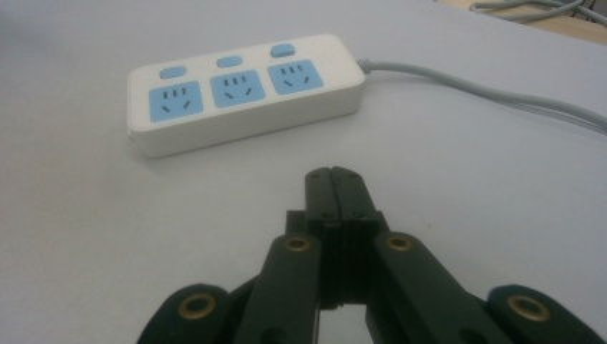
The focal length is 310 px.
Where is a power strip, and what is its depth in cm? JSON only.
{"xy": [215, 98], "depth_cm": 21.1}
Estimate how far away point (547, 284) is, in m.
0.168
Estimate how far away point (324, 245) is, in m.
0.082
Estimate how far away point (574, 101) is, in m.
0.256
